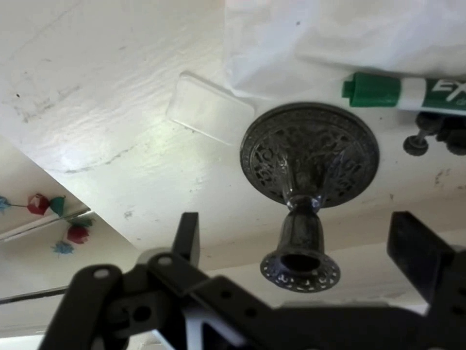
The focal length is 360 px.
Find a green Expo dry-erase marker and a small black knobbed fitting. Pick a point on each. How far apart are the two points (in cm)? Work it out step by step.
Green Expo dry-erase marker: at (373, 90), depth: about 18.8 cm
Small black knobbed fitting: at (455, 128), depth: about 19.7 cm
Difference across the image: about 5.3 cm
Depth difference = 19.7 - 18.8 = 0.9 cm
Straight-line distance = sqrt(difference across the image^2 + depth difference^2) = sqrt(5.3^2 + 0.9^2) = 5.4 cm
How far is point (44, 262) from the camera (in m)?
1.008
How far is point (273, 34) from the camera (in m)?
0.181
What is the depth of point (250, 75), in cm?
19.7
